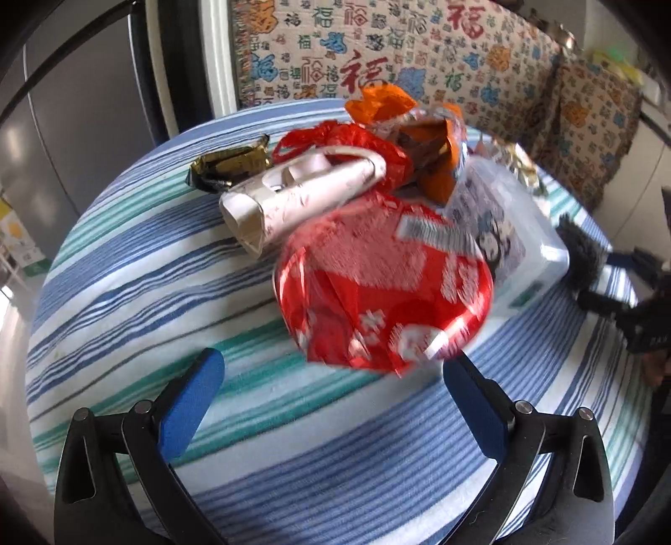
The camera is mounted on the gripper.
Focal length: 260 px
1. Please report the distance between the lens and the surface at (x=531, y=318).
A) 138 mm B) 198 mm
A)
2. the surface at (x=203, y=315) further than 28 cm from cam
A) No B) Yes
A)
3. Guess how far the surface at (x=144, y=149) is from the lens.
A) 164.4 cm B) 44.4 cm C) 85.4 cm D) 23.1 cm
B)
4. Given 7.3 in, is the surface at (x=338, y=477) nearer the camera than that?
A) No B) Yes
B)
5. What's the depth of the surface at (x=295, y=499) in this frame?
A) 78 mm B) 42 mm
A)
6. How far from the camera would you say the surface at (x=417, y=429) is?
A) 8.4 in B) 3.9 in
B)
